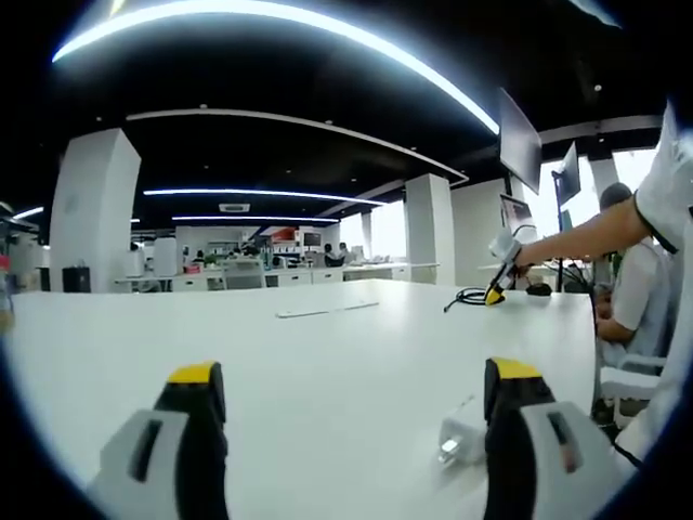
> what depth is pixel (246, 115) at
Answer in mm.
2189
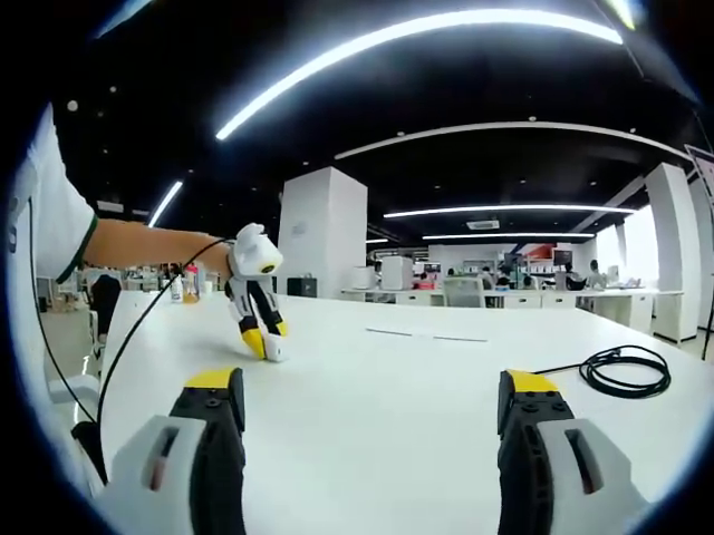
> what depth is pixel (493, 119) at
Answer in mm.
2145
